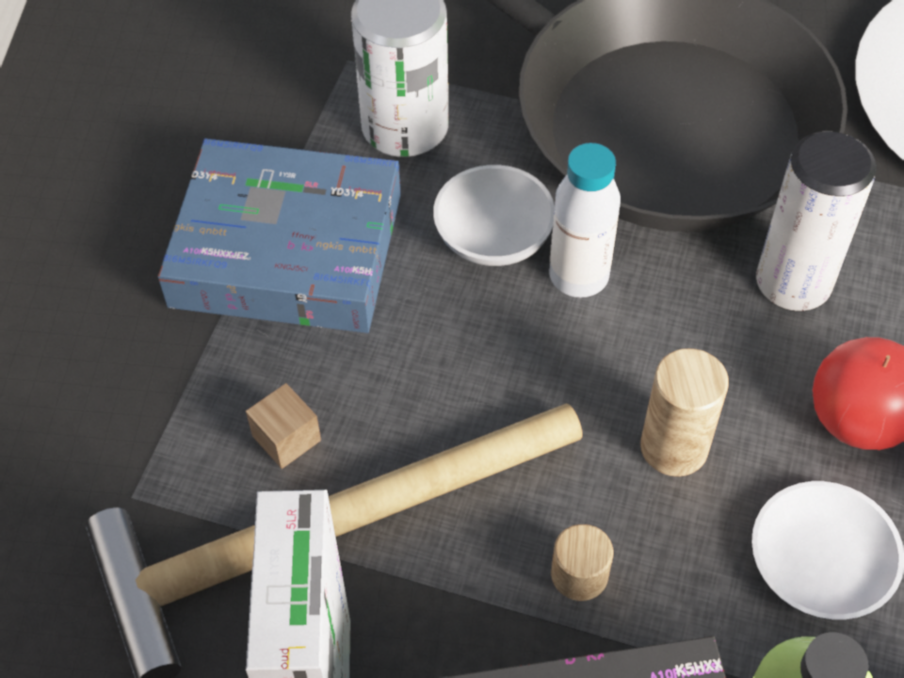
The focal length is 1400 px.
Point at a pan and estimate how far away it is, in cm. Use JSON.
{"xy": [678, 100], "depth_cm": 108.0}
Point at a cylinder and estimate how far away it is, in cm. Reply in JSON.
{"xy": [683, 411], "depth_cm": 83.7}
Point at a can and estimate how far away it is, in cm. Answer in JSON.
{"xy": [815, 219], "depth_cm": 88.8}
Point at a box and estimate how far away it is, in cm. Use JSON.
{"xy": [297, 590], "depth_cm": 67.7}
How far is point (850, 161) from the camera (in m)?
0.875
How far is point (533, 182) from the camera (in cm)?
100.8
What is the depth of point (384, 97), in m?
1.000
